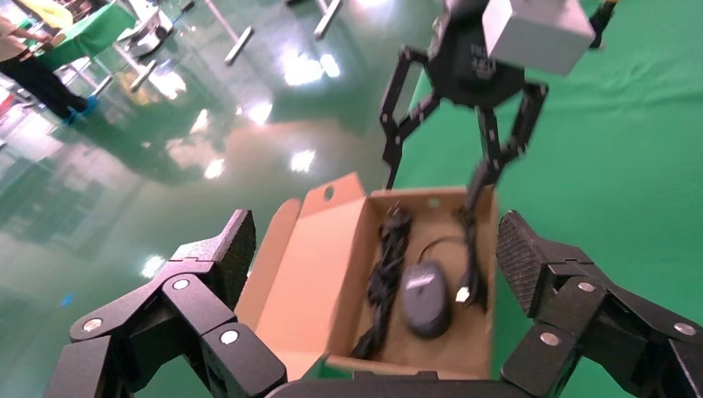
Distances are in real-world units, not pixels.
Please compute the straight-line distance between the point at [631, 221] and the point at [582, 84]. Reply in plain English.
Best guess: 10.1 inches.
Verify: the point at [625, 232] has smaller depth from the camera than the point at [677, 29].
Yes
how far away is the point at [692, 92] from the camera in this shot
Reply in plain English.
Roughly 19.8 inches from the viewpoint.
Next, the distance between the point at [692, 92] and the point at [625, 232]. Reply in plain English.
It comes to 9.3 inches.
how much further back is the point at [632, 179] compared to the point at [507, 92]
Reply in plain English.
It's 6.0 inches deeper.
